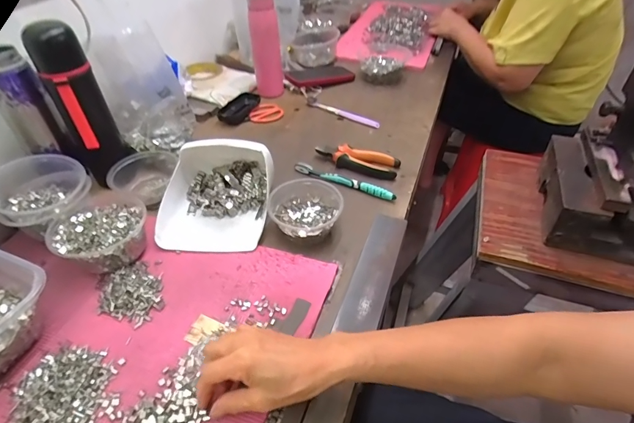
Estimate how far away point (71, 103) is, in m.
0.539
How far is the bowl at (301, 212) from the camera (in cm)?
55.9
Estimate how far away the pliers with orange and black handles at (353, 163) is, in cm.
68.1
